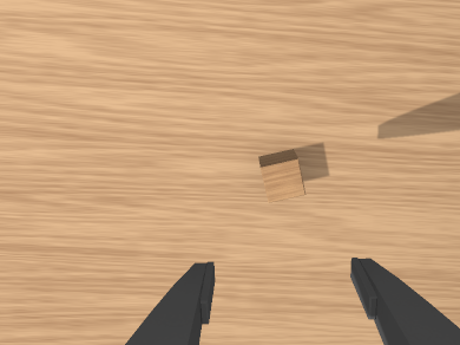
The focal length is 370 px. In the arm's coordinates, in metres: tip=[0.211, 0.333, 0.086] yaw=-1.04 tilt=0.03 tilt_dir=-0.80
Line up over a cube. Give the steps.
Cube: at (282, 175)
Going straight down, the gripper lands at: (264, 175)
Offset right in the picture ≈ 0.011 m
Offset up in the picture ≈ 0.001 m
Picture right, in the arm's axes = (cos(yaw), sin(yaw)) = (cos(-1.04), sin(-1.04)) = (0.506, -0.862)
Picture up, in the arm's axes = (-sin(yaw), cos(yaw)) = (0.862, 0.506)
Move = offset right × picture right + offset up × picture up = 0.011 × (0.506, -0.862) + 0.001 × (0.862, 0.506) = (0.006, -0.009) m
Target = tip + move = (0.211, 0.333) + (0.006, -0.009) = (0.217, 0.324) m
Length of the move = √(0.006² + (-0.009)²) = 0.011 m
Lined up before the move (within 0.02 m)? 0.011 < 0.02, so yes
